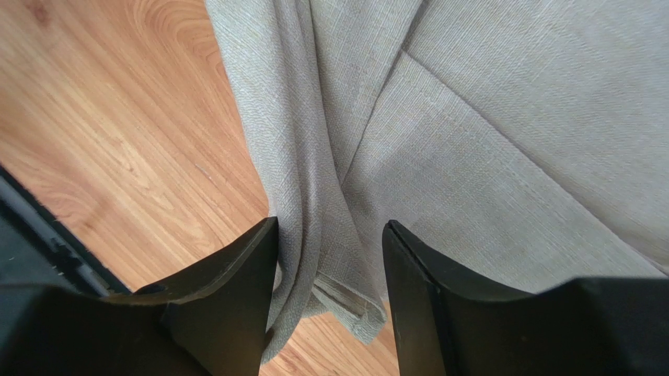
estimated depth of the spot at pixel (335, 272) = 15.3 centimetres
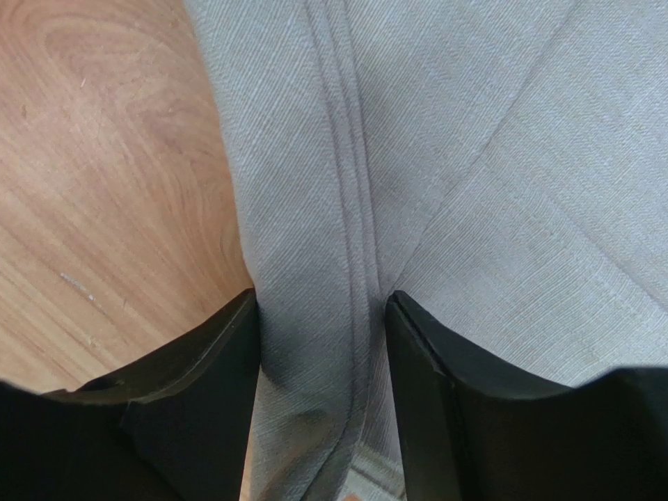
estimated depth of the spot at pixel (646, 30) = 15.1 centimetres
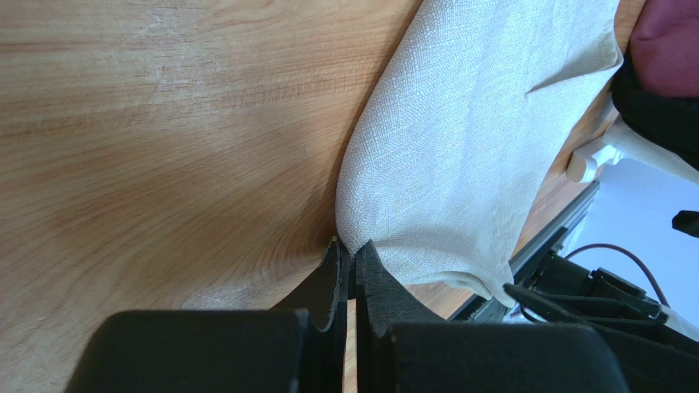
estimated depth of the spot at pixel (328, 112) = 11.9 centimetres
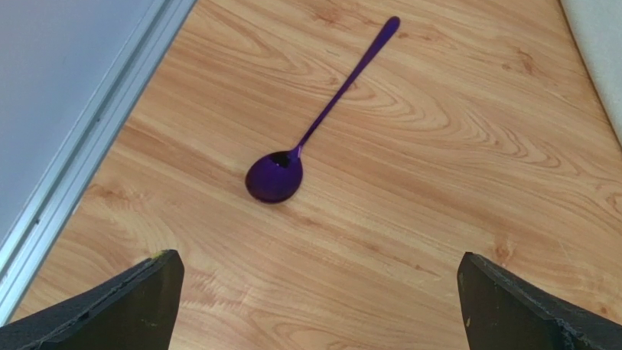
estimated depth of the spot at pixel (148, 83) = 42.1 centimetres
